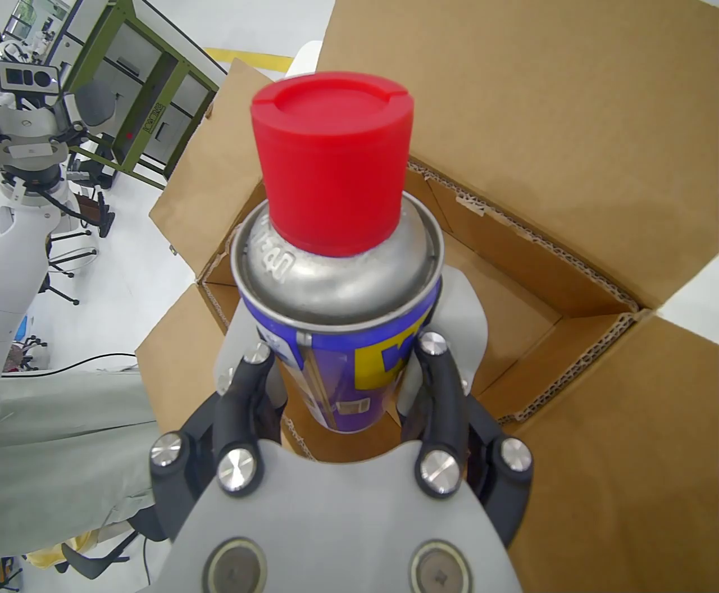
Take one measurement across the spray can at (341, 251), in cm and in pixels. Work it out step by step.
Real span ≈ 6.3 cm
Endpoints: (234, 236), (441, 266)
Span in pixels = √((441 − 234)² + (266 − 236)²) = 209 px
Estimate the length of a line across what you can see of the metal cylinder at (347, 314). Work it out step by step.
Real span ≈ 5.2 cm
Endpoints: (256, 320), (431, 309)
Span in pixels = √((431 − 256)² + (320 − 309)²) = 175 px
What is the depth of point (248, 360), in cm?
8.7
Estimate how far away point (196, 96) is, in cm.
158.4
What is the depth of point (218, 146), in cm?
29.6
